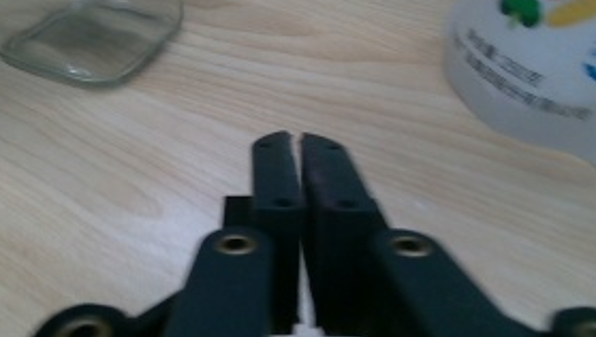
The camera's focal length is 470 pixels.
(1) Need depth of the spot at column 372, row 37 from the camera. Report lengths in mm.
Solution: Seen from the camera, the spot at column 372, row 37 lies at a depth of 234 mm.
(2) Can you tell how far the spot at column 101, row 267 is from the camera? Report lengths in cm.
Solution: In camera coordinates, the spot at column 101, row 267 has a depth of 13.5 cm.
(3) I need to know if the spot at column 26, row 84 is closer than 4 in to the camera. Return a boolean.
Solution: False
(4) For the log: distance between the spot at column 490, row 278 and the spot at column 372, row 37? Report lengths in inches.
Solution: In the real scene, the spot at column 490, row 278 and the spot at column 372, row 37 are separated by 5.2 in, point to point.
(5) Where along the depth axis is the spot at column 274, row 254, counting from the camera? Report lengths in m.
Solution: The camera is separated from the spot at column 274, row 254 by 0.079 m.
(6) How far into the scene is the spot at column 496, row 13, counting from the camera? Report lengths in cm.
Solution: Looking through the camera, the spot at column 496, row 13 is about 17.4 cm away.
